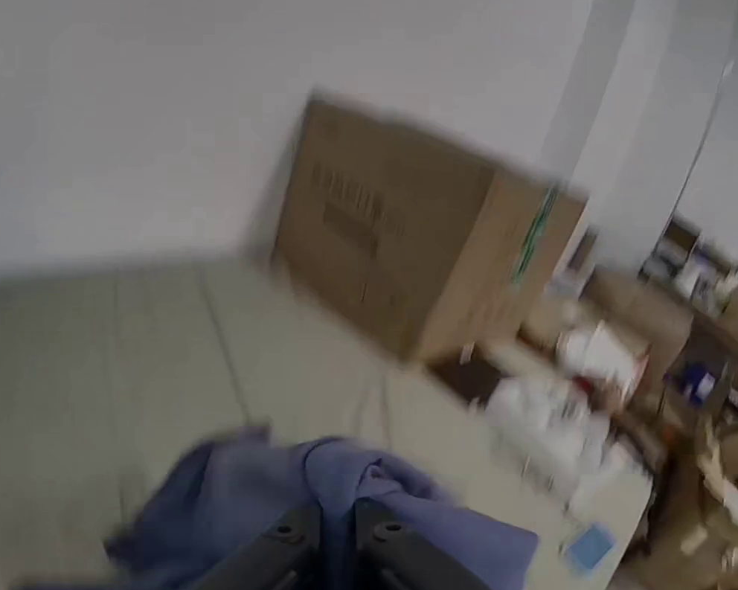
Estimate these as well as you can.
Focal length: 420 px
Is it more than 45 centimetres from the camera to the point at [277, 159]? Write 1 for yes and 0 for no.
1
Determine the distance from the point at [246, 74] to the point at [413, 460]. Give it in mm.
930 millimetres.
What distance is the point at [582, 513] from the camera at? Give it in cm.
67.2 centimetres.
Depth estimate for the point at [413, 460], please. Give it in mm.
662 millimetres.
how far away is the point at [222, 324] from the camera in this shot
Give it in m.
0.796 metres.
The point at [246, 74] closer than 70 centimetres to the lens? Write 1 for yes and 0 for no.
0
